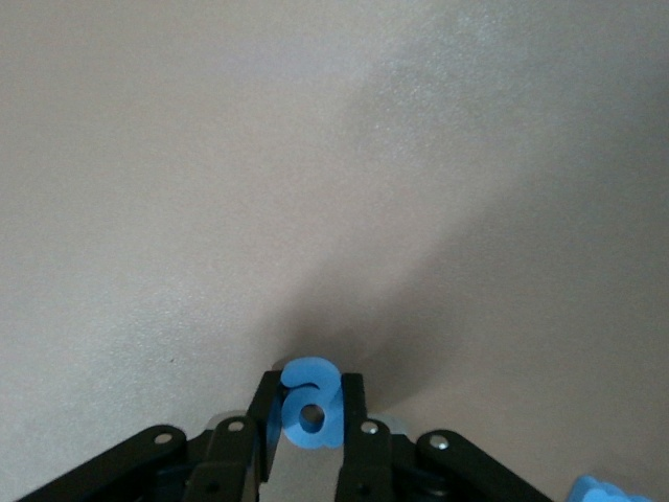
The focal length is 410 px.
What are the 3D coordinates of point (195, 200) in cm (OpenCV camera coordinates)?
(-5.4, -2.1, 15.4)

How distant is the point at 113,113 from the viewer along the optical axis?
0.153 metres

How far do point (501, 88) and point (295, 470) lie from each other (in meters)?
0.165

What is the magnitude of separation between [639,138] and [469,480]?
0.434 feet

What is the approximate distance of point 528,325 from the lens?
5.97 inches

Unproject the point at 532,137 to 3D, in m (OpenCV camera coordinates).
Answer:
(0.071, -0.043, 0.146)

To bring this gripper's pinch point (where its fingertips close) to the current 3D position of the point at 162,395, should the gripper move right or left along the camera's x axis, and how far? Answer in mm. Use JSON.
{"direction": "left", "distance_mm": 60}

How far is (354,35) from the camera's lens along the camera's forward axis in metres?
0.146

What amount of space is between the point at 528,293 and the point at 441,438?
0.228 feet

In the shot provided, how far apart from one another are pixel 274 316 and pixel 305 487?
71 mm

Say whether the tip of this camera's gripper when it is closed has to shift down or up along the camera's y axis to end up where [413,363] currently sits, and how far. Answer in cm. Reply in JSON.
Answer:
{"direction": "up", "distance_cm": 2.1}

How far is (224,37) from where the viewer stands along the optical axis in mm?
149

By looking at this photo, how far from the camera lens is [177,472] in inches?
4.15

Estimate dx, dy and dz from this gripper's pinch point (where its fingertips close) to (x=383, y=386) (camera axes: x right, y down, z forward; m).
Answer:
(0.028, -0.012, -0.008)

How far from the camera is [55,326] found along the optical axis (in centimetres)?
16.1

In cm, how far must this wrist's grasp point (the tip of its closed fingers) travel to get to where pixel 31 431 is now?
11.6

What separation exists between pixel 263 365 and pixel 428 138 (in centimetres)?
10.6

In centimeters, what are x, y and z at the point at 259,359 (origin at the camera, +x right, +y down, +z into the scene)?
(-3.0, 4.0, 15.8)

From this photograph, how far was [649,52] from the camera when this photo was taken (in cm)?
14.2

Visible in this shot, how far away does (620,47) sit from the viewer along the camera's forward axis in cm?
14.2

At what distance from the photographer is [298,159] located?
0.496 ft

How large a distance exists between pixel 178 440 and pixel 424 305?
9.3 cm
